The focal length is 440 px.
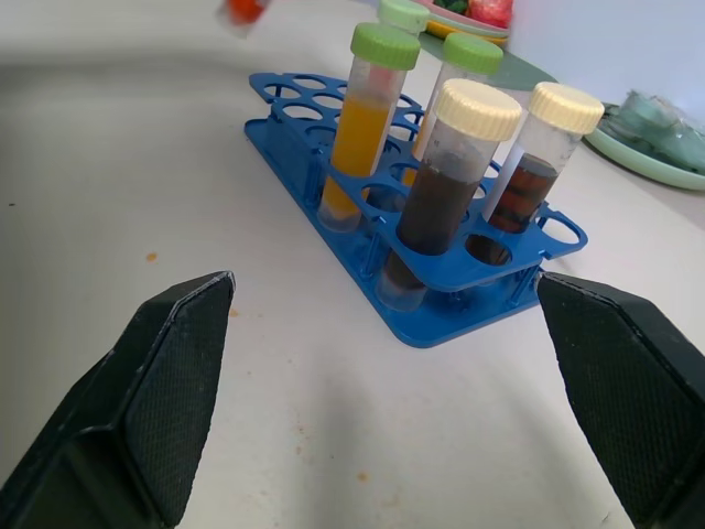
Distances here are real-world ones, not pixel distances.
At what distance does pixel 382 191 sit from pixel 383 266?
0.049 m

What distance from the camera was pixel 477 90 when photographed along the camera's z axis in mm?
181

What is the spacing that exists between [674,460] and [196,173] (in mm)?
294

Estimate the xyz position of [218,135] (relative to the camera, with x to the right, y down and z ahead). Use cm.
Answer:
(-10.1, -10.1, 34.3)

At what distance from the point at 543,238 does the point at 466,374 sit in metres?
0.095

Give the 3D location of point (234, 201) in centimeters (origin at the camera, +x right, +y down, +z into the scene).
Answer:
(-7.4, -4.1, 28.5)

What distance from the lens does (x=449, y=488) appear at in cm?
17.2

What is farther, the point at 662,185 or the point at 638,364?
the point at 662,185

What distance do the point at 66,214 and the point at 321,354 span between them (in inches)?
6.41

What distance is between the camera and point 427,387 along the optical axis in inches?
8.18

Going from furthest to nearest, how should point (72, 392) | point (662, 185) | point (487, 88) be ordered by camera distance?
point (662, 185)
point (487, 88)
point (72, 392)

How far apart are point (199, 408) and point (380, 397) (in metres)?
0.131

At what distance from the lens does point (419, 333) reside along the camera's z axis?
0.228 metres

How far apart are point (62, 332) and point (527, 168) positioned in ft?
0.770

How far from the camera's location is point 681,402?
60mm

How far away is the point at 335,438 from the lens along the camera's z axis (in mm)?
178

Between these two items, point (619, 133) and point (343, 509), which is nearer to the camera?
point (343, 509)

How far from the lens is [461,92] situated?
0.175 metres

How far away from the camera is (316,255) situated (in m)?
0.263

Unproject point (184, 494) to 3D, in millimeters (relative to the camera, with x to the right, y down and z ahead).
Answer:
(-27, 38, 72)

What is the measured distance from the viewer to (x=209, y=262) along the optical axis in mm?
237

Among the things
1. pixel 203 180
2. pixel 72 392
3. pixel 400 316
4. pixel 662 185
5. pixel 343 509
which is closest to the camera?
pixel 72 392

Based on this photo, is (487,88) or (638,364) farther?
(487,88)
